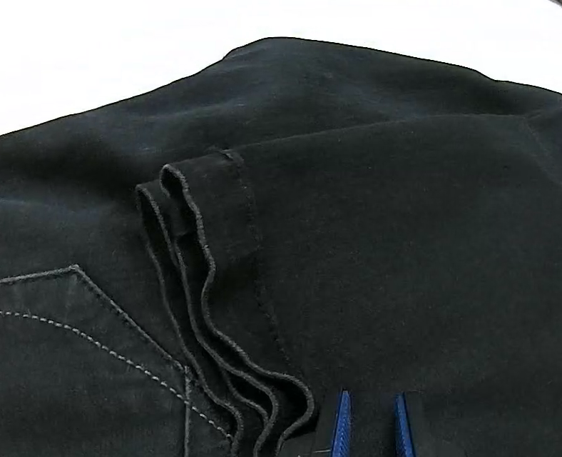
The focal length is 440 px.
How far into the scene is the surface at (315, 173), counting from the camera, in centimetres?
The camera is 15.9 centimeters from the surface at (315, 173).
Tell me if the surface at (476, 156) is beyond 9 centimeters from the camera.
Yep
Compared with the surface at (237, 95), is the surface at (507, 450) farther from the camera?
Nope
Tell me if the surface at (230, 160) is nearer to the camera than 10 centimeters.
Nope
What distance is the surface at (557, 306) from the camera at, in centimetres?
Around 14.5 centimeters.
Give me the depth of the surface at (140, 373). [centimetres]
About 11.9 centimeters from the camera.
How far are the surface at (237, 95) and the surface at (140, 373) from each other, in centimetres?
Around 12.0 centimeters.
